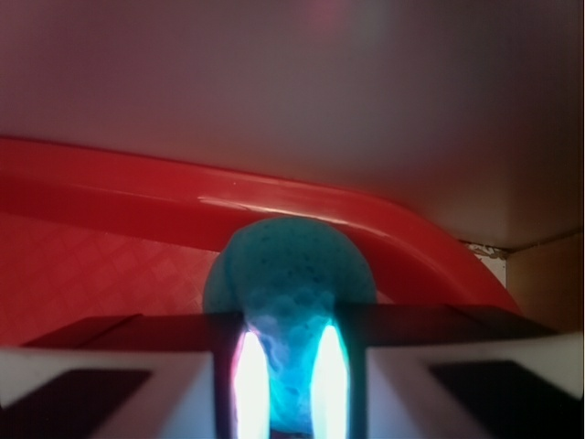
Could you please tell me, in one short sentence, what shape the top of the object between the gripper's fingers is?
Its top is rounded, like a dome.
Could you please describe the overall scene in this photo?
A rounded teal object with a speckled surface rests on a red, textured surface with a raised rim, with a plain greyish surface behind it. The gripper's dark and pale fingers reach in from both sides at the bottom, and bright white, pink and cyan light glows between them.
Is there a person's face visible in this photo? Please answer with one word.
No
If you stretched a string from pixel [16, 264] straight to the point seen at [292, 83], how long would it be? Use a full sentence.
The direct distance between pixel [16, 264] and the point seen at [292, 83] works out to 0.092 m.
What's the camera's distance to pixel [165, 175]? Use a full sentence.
The depth of pixel [165, 175] is 0.075 m.
